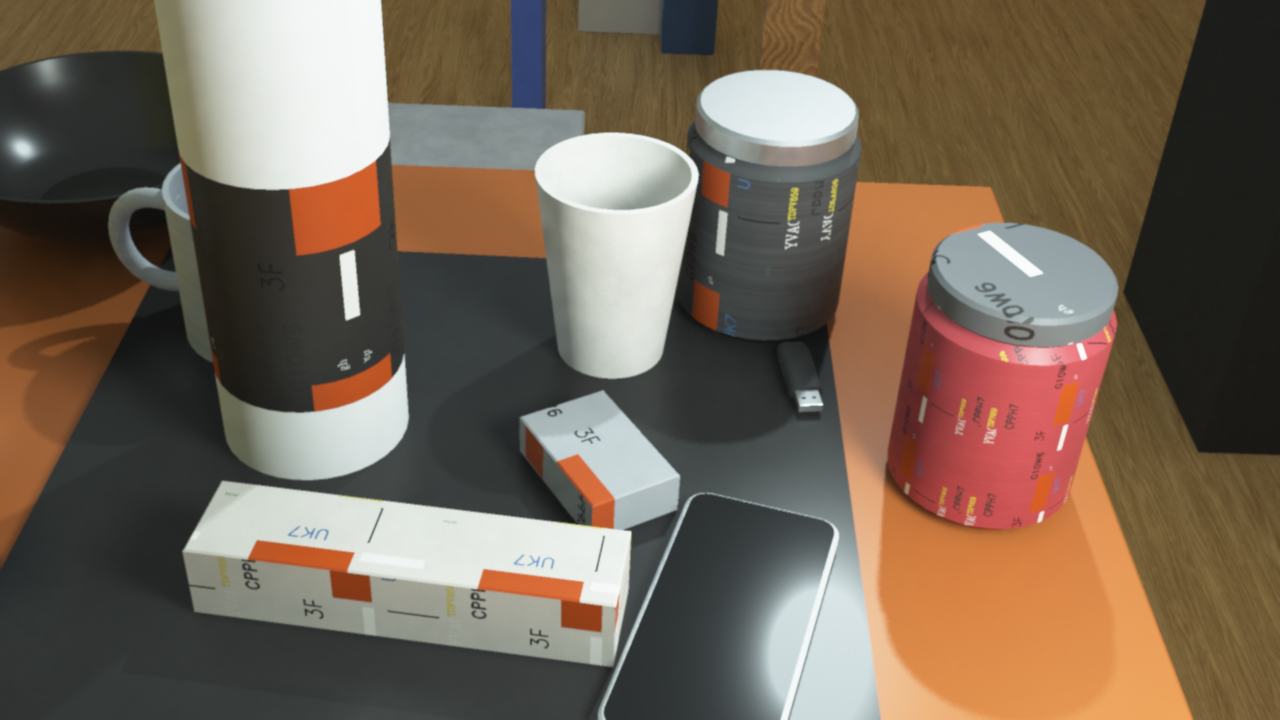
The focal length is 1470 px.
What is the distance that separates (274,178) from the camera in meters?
0.590

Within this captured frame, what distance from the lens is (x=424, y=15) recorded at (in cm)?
332.6

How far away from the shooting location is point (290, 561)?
59.1cm

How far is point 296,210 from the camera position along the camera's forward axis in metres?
0.600

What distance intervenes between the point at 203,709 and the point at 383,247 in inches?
8.11

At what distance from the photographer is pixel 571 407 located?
2.300 feet

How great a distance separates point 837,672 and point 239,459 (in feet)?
0.971

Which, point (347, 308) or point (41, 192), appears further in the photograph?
point (41, 192)

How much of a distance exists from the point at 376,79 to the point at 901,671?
1.066 ft

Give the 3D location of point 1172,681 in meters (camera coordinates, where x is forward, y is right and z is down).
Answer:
(0.610, 0.221, 0.133)

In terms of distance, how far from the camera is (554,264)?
726 mm

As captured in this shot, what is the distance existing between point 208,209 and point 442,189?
30.9 centimetres

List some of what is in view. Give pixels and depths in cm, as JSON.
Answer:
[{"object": "plug", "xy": [800, 376], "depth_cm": 75.0}, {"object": "jar", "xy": [769, 204], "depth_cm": 73.0}]

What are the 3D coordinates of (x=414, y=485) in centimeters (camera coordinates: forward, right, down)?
(68.5, -10.5, 5.8)

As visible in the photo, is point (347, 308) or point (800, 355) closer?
point (347, 308)

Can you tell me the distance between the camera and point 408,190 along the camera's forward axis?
0.906m

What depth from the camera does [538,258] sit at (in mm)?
845

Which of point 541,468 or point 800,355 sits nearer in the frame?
point 541,468
